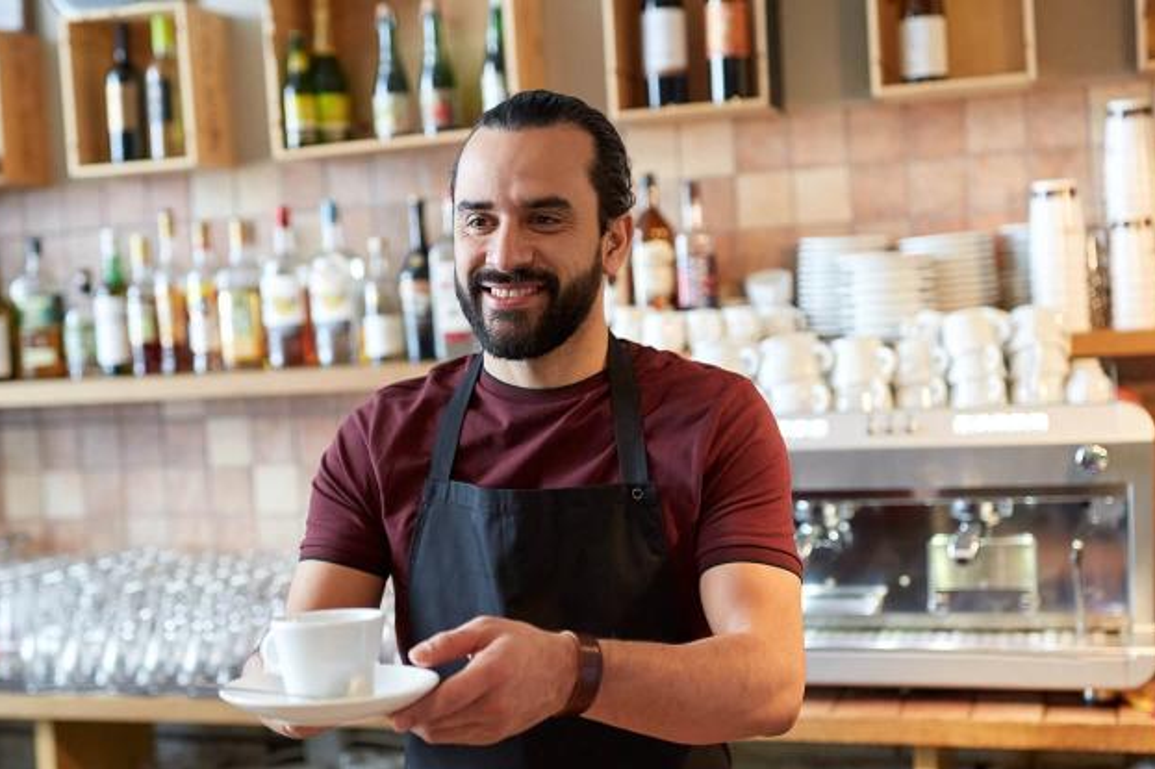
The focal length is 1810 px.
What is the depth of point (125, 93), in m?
3.996
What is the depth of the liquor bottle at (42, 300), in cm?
412.5
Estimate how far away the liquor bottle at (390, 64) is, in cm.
380.1
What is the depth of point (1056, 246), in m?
3.277
